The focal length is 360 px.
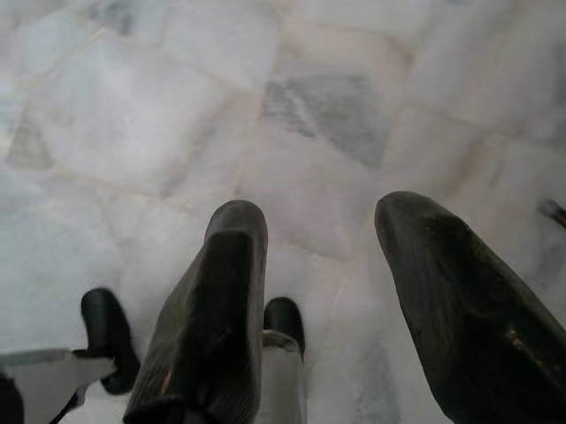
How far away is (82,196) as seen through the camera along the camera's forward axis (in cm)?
67.3

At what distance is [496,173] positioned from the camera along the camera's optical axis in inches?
25.29

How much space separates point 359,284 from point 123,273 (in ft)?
1.412

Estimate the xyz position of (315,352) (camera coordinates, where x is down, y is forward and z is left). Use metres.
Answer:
(0.255, 0.627, -0.060)

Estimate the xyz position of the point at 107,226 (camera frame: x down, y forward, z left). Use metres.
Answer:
(0.034, 0.666, 0.325)

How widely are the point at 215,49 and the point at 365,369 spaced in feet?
2.131

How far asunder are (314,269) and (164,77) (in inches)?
18.14

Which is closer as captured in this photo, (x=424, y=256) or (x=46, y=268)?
(x=424, y=256)

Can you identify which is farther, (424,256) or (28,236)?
(28,236)

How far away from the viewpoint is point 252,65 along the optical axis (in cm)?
67.6

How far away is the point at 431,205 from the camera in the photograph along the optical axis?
3.22 inches

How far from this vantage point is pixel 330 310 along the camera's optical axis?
0.631 metres

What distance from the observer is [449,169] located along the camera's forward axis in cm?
64.1

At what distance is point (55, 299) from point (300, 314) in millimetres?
455

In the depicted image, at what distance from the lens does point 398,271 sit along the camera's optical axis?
0.276 feet

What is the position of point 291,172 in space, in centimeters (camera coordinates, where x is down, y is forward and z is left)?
(-6.5, 65.6, -1.8)

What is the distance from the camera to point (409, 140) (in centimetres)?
64.8

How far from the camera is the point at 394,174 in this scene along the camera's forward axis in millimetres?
644

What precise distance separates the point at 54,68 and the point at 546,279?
99.4 cm

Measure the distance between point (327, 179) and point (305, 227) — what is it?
0.096m
